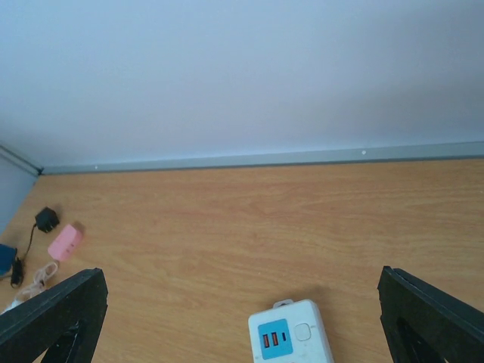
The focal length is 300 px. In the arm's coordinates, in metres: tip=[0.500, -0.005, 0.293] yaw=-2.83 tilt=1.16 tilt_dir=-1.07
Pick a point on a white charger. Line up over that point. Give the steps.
White charger: at (288, 334)
Going straight down, the gripper lands: below the picture
Offset right in the picture ≈ -0.053 m
Offset up in the picture ≈ 0.032 m
Picture right, in the arm's axes = (cos(yaw), sin(yaw)) = (cos(-2.83), sin(-2.83)) = (-0.952, -0.307)
Picture up, in the arm's axes = (-sin(yaw), cos(yaw)) = (0.307, -0.952)
Move = offset right × picture right + offset up × picture up = -0.053 × (-0.952, -0.307) + 0.032 × (0.307, -0.952) = (0.060, -0.014) m
Target = tip + move = (0.500, -0.005) + (0.060, -0.014) = (0.560, -0.019) m
Length of the move = √(0.060² + (-0.014)²) = 0.062 m
Lined up already (within 0.02 m)? 0.062 ≥ 0.02, so no
